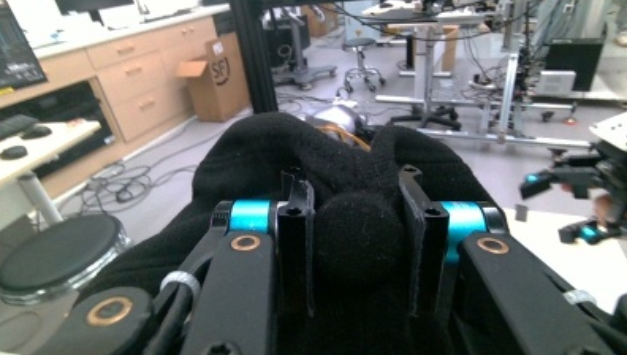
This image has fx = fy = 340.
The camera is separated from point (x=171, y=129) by 296cm.
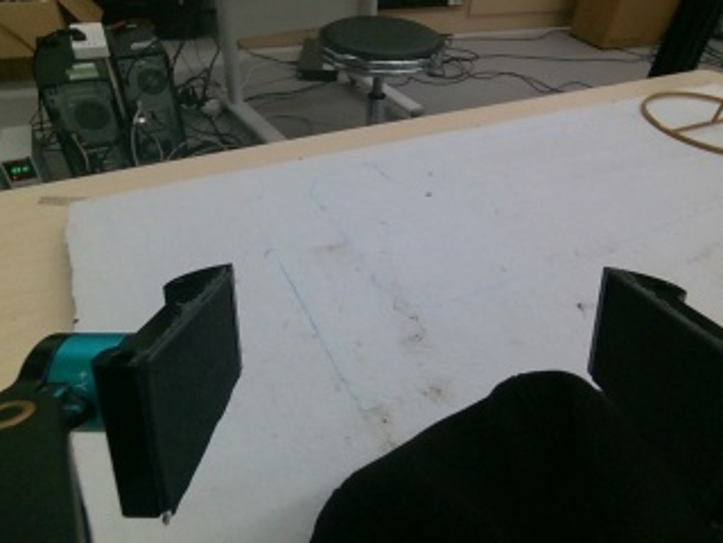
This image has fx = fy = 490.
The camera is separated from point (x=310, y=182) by 42cm.
